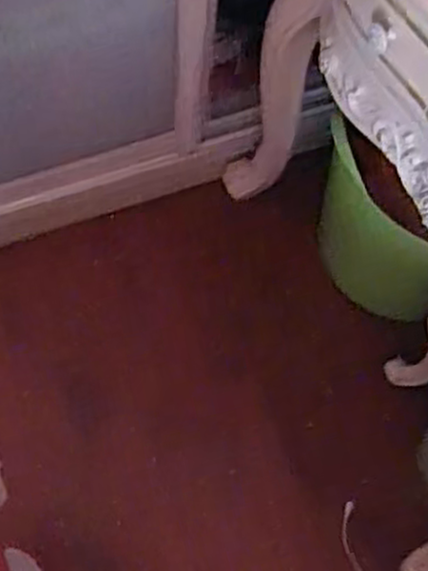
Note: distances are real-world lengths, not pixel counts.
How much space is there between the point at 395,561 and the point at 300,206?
63.5 cm

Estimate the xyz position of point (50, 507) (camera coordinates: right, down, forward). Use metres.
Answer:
(-0.301, 0.409, 1.325)

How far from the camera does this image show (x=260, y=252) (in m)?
1.41

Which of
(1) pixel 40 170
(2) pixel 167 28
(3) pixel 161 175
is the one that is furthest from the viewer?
(3) pixel 161 175

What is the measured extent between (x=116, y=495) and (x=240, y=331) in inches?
15.16

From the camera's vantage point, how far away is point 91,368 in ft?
4.63

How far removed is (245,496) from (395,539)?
27.1 cm

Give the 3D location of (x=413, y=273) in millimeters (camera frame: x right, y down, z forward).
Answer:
(332, -16, 1288)

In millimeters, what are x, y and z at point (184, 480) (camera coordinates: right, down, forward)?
(-55, 363, 1359)

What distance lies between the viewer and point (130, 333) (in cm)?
142.5

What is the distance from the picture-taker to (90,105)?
45.07 inches

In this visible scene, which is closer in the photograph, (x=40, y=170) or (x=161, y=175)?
(x=40, y=170)

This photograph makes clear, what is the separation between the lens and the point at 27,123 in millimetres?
1125

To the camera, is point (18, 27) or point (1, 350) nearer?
point (18, 27)

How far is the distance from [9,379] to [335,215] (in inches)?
26.13

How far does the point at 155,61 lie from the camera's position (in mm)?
1136

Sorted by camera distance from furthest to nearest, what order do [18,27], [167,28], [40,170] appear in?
[40,170]
[167,28]
[18,27]

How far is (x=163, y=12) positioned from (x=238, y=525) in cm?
84.3

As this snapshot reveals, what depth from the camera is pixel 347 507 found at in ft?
4.11

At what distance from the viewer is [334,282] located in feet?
4.50

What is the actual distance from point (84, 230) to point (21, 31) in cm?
46.9

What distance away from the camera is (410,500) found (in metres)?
1.22

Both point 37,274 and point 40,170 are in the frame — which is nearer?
point 40,170
